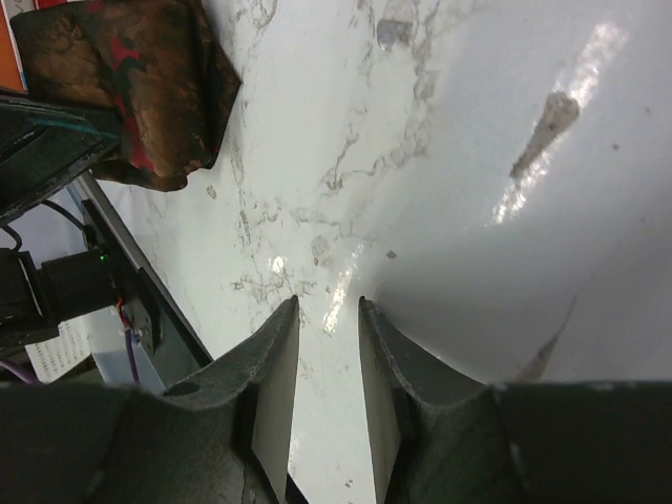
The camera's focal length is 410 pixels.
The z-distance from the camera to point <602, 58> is 3.1 inches.
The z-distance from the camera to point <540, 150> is 3.6 inches.
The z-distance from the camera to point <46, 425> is 1.3 inches.
